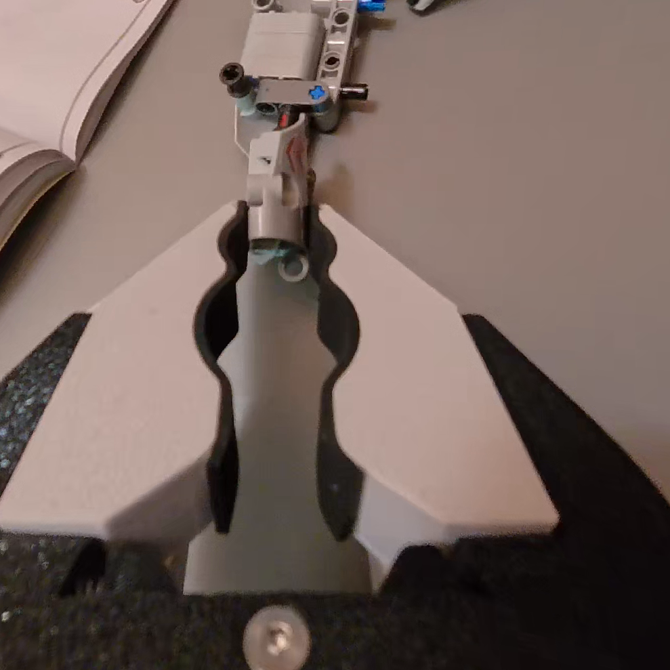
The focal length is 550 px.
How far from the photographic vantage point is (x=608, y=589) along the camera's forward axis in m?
0.065

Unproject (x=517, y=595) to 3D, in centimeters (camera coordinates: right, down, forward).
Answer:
(1.9, 2.6, 6.3)

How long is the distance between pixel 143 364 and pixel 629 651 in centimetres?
6.8

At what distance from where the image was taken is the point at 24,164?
15.0cm

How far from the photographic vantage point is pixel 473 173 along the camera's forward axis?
16.3cm

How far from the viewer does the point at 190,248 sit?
0.359 ft

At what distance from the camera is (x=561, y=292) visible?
15.5cm

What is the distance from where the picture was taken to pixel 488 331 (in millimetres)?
97

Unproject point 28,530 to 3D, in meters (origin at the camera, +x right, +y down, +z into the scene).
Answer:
(-0.036, 0.022, 0.063)

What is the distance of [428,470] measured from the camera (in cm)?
7.4

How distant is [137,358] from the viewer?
0.085 meters

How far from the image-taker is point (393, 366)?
0.088 meters

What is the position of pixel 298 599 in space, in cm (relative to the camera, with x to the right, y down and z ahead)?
(-0.4, 2.5, 5.7)
